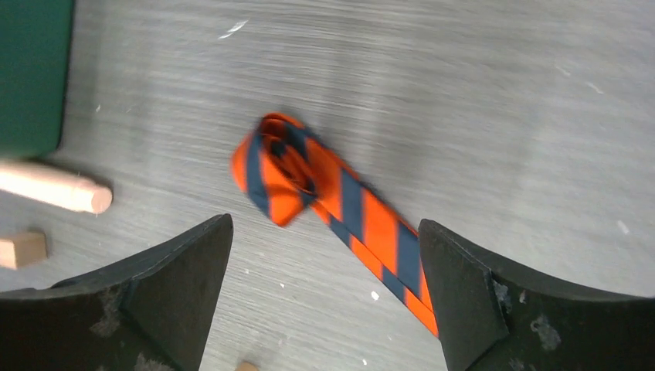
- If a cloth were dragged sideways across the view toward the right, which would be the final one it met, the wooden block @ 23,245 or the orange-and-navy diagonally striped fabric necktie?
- the orange-and-navy diagonally striped fabric necktie
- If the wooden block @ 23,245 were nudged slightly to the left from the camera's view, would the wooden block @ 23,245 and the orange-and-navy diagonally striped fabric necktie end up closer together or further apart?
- further apart
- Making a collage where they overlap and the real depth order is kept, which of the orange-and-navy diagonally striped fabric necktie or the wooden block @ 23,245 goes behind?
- the wooden block
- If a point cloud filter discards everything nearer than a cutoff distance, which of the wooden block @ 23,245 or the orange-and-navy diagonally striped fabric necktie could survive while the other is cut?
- the wooden block
